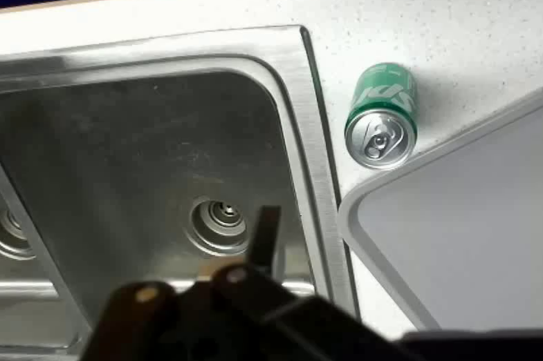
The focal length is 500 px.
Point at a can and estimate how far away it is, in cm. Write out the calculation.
Pixel: (380, 124)
Edges: (349, 114), (415, 117)
Apparent size = √((415 - 349)² + (117 - 114)²) = 66 px
Physical size ≈ 5.1 cm
Distance = focal length · physical size / apparent size = 500 · 5.1 / 66 = 38.6 cm
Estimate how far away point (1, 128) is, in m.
0.605
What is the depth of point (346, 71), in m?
0.475
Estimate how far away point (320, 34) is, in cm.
46.1
